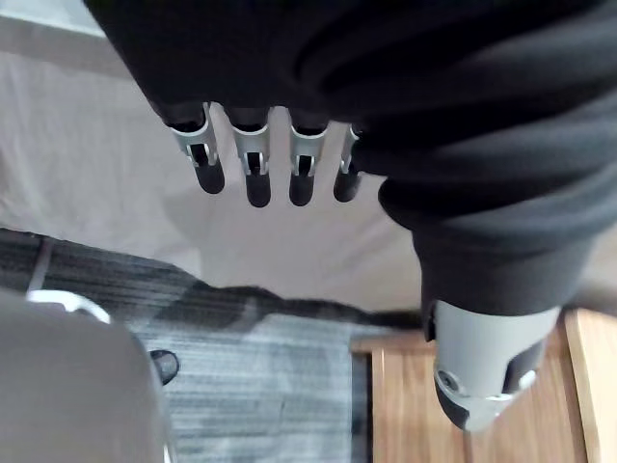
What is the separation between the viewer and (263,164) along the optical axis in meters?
0.165

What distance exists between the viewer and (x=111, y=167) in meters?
0.264

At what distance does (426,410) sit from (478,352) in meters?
0.610

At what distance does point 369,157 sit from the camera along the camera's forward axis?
7.0 cm

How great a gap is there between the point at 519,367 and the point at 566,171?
0.068 metres

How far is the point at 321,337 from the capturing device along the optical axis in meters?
0.733

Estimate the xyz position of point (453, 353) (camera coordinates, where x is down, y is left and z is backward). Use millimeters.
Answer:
(37, -44, -95)

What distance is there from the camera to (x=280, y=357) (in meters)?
0.682

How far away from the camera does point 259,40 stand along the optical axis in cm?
5.9

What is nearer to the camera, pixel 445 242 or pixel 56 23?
pixel 445 242

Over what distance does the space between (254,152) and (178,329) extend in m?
0.575

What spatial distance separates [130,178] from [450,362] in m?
0.301

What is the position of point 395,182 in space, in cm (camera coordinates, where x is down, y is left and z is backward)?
(-1.4, -2.0, -7.2)

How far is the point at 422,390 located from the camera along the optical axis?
2.013 ft

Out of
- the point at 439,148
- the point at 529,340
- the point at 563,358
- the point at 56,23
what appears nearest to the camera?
the point at 439,148

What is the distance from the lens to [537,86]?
4.3cm

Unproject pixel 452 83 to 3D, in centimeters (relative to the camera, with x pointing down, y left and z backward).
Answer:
(-2.5, -2.2, -4.8)

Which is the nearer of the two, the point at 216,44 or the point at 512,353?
the point at 216,44

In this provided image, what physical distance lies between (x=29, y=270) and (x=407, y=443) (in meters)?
0.802

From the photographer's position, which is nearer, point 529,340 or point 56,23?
point 529,340

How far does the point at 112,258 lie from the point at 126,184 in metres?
0.394

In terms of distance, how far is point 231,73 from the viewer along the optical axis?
0.222 ft

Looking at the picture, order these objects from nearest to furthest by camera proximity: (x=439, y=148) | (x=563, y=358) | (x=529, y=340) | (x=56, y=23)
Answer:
(x=439, y=148)
(x=529, y=340)
(x=56, y=23)
(x=563, y=358)
